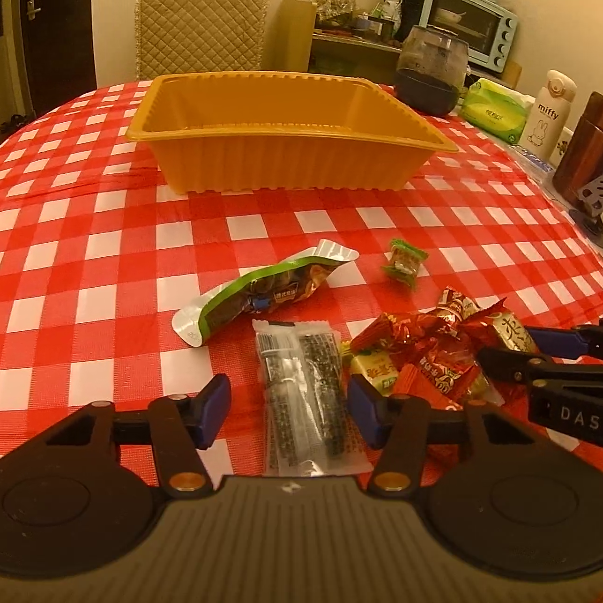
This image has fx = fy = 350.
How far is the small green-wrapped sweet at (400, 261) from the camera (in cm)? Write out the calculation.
True size ≈ 2.4 cm
Edges: (388, 257), (419, 269)
Size in pixels = √((419 - 388)² + (269 - 257)²) = 33 px
Depth = focal length · true size / size in pixels = 350 · 2.4 / 33 = 25.5 cm
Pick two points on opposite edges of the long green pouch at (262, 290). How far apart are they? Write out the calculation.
True size ≈ 12.1 cm
Edges: (175, 330), (353, 250)
Size in pixels = √((353 - 175)² + (330 - 250)²) = 195 px
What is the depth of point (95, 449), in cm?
6.7
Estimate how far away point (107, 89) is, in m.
0.49
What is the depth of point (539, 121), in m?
0.44
